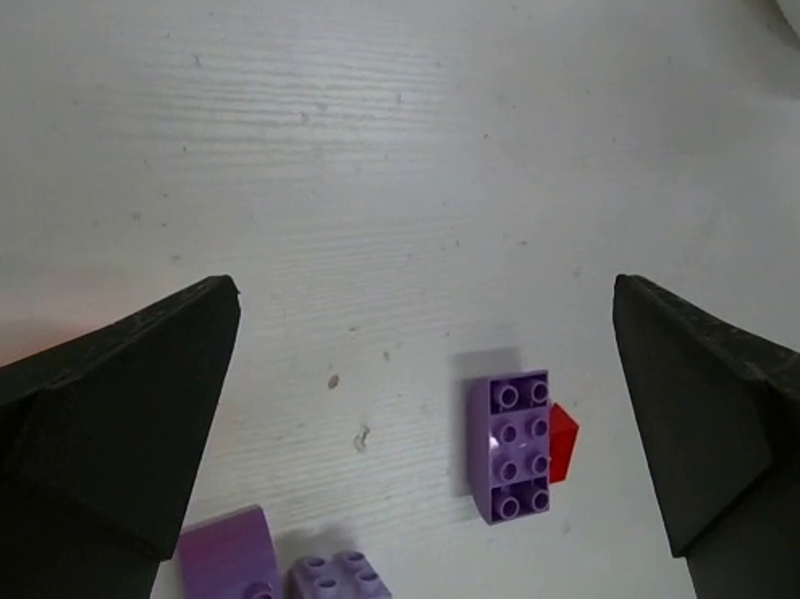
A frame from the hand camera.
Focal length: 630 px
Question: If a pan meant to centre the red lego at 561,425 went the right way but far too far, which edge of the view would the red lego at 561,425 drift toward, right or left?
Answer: Left

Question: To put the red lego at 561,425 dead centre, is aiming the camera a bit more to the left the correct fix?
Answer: No

